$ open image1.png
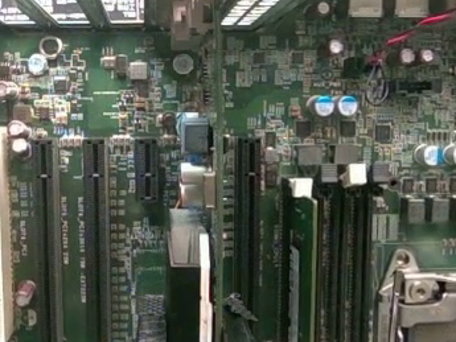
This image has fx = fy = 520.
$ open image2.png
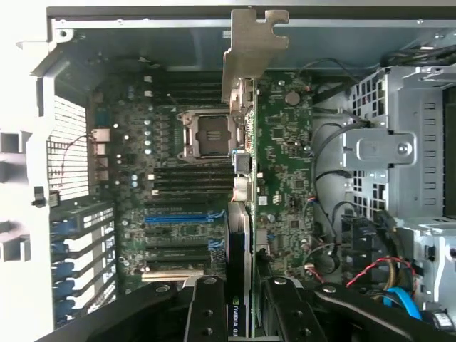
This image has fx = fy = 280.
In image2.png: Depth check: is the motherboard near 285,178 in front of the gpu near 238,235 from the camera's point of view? No
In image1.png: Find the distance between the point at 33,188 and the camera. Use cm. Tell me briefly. Somewhere near 20.5 cm.
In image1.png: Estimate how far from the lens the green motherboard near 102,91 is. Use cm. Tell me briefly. I'd say 20.6 cm.
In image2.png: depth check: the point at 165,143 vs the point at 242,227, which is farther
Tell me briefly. Looks like the point at 165,143.
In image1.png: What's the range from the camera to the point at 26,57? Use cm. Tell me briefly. Its depth is about 19.9 cm.
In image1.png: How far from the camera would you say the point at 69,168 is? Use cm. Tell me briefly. Estimated at 20.7 cm.
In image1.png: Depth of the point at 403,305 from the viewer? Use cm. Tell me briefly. Estimated at 23.1 cm.
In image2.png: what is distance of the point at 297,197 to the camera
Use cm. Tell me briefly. It's about 40.8 cm away.
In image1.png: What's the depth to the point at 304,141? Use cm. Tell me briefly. The point at 304,141 sits about 22.0 cm away.
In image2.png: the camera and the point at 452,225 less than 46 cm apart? Yes
